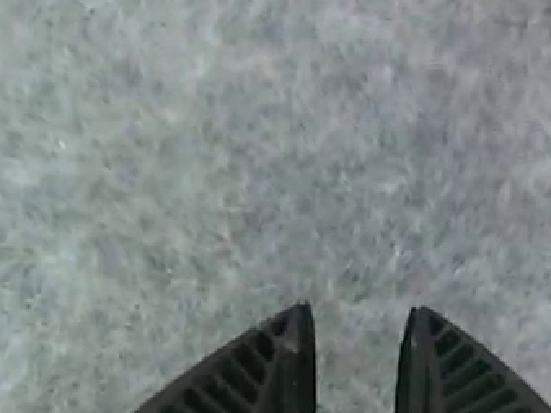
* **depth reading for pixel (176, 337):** 145 millimeters.
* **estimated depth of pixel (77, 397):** 144 millimeters.
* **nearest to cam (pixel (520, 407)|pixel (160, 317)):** Pixel (520, 407).
